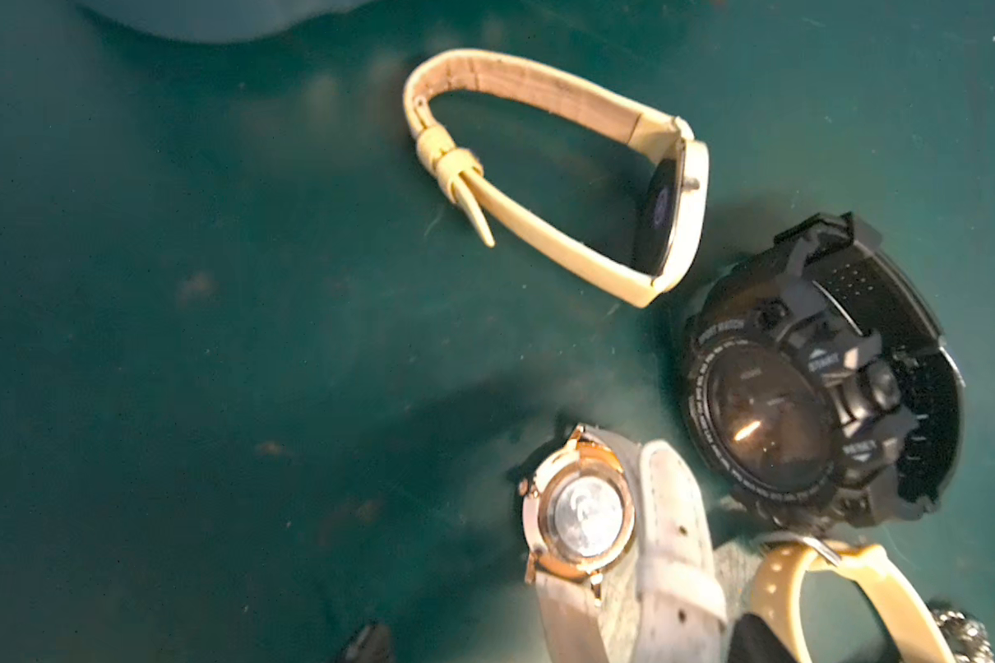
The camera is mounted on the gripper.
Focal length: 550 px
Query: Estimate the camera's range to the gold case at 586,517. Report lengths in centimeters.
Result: Close to 13.6 centimeters.
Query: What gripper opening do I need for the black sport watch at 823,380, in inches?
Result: Something like 2.4 inches.
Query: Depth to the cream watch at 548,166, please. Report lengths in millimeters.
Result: Around 150 millimeters.
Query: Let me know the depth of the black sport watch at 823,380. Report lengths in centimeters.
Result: It's 11.7 centimeters away.
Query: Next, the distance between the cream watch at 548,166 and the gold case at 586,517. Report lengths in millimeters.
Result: I'd say 86 millimeters.
